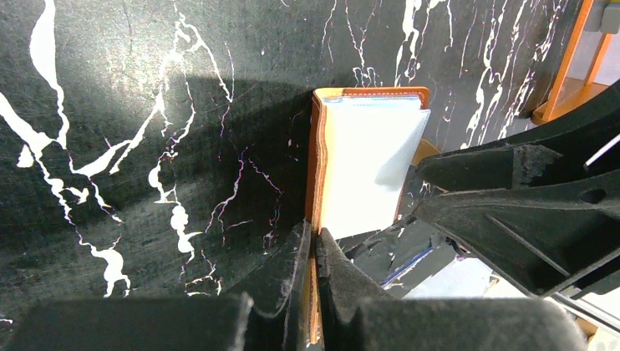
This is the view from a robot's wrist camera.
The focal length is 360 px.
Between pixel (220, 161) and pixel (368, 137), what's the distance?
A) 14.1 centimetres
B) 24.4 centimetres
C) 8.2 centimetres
C)
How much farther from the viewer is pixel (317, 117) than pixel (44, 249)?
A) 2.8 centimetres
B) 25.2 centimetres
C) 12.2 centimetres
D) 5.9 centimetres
D)
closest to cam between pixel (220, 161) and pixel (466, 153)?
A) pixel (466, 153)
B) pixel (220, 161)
B)
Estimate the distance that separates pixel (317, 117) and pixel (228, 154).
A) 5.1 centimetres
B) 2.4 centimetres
A)
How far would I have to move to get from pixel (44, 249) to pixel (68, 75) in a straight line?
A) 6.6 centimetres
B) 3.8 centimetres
A)
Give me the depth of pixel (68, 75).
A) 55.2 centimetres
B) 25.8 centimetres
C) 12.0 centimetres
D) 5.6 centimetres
C)
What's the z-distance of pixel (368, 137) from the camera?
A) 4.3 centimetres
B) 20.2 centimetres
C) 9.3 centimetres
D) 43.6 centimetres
B)
